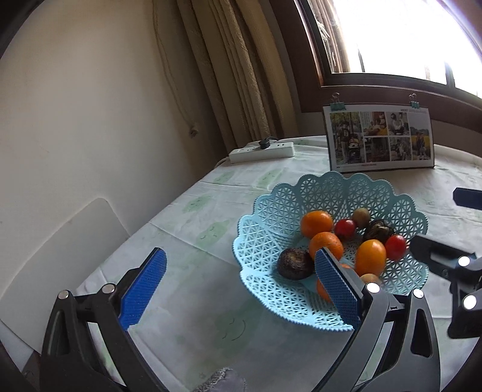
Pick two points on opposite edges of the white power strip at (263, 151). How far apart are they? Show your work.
Real size ≈ 18.9 cm
Edge pixels: (228, 156), (294, 148)
Size in pixels = sqrt((294 - 228)^2 + (156 - 148)^2) = 66 px
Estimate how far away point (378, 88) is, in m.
0.490
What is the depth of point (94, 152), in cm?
47.0
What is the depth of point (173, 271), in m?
0.242
